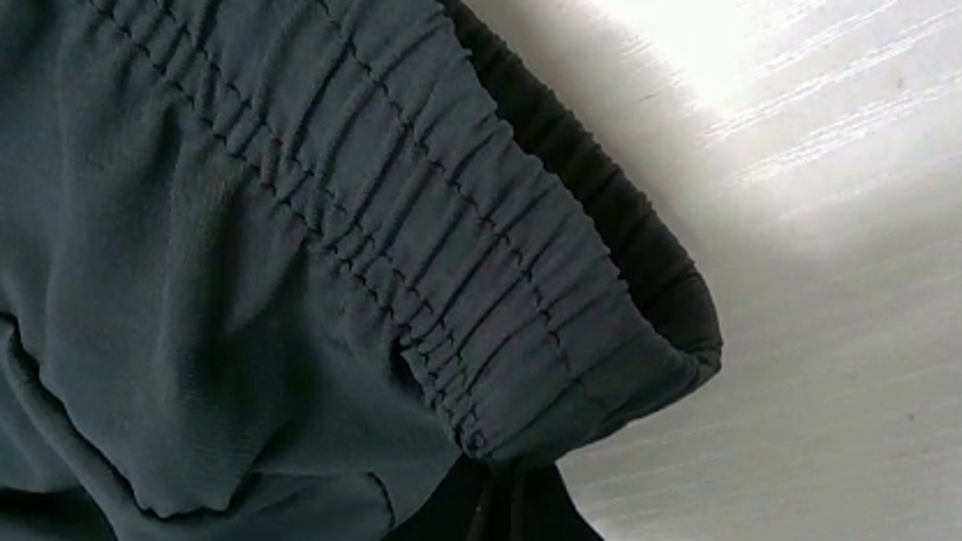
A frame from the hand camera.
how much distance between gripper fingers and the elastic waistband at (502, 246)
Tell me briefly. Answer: 1.6 in from the fingertips.
